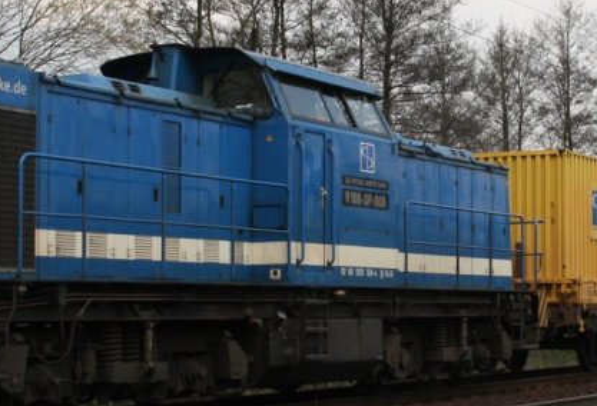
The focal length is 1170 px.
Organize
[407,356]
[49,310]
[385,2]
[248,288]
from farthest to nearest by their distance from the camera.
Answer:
[385,2] > [407,356] > [248,288] > [49,310]

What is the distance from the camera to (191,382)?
12000mm

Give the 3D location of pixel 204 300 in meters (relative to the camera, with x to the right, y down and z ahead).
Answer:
(-0.91, 0.95, 11.59)

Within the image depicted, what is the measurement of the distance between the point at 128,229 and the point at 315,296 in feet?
8.23

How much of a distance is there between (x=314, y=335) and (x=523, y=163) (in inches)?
305

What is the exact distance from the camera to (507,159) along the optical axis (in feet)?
64.1

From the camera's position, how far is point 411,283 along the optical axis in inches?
569

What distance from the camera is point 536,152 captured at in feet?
62.6

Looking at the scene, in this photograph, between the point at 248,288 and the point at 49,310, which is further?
the point at 248,288

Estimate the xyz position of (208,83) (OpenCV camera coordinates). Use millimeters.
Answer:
(-989, -1322, 12940)

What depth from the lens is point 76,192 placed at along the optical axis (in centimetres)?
1083

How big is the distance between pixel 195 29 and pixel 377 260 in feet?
33.5

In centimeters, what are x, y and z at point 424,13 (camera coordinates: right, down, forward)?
(269, -405, 2470)

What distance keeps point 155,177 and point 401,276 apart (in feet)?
12.8

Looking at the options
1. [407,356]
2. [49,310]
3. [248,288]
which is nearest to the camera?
[49,310]

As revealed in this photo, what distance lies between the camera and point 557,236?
61.8ft

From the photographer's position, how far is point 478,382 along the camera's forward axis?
664 inches

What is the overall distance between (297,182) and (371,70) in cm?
1274

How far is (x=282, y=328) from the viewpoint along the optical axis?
1238 cm

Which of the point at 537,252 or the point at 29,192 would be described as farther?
the point at 537,252

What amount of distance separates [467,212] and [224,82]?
4.54 m

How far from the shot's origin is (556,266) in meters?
18.9

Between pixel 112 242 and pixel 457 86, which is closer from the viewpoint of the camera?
pixel 112 242
